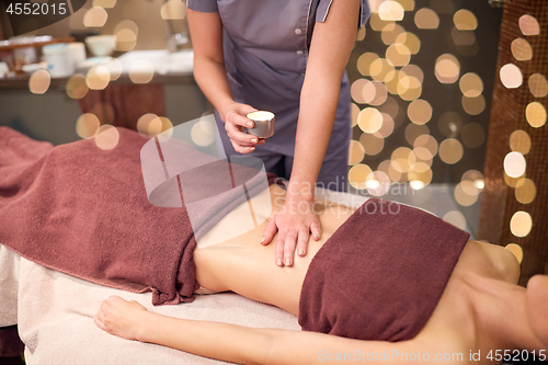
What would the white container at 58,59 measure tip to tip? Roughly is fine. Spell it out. ten centimetres
